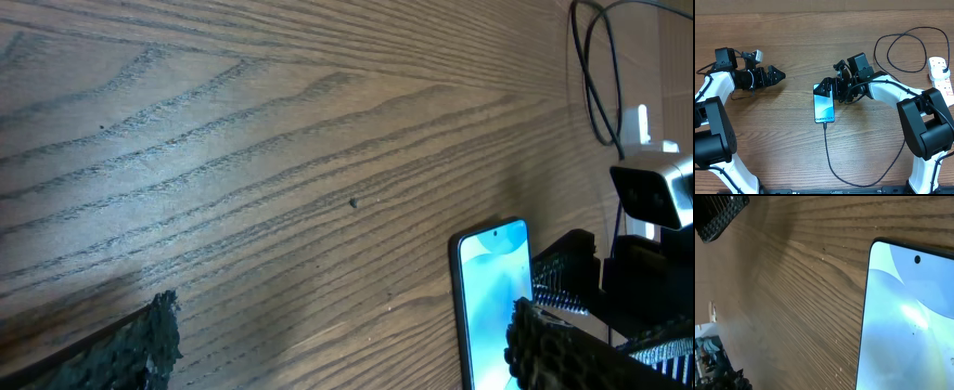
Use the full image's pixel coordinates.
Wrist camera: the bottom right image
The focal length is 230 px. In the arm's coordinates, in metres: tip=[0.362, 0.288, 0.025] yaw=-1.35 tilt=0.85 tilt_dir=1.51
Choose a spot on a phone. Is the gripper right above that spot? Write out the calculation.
Phone: pixel (924, 351)
Where the gripper would land: (897, 364)
Offset right in the image ≈ 0.014 m
Offset up in the image ≈ 0.013 m
Image right, in the arm's axes = (cos(yaw), sin(yaw)) = (cos(-1.35), sin(-1.35)) = (0.219, -0.976)
Image up, in the arm's axes = (-sin(yaw), cos(yaw)) = (0.976, 0.219)
Move = offset right * image right + offset up * image up = 0.014 * (0.219, -0.976) + 0.013 * (0.976, 0.219) = (0.016, -0.011) m
New position = tip + move = (0.362, 0.288) + (0.016, -0.011) = (0.378, 0.277) m
Length of the move = sqrt(0.016^2 + (-0.011)^2) = 0.019 m
Lined up (within 0.02 m)? 0.019 < 0.02, so yes
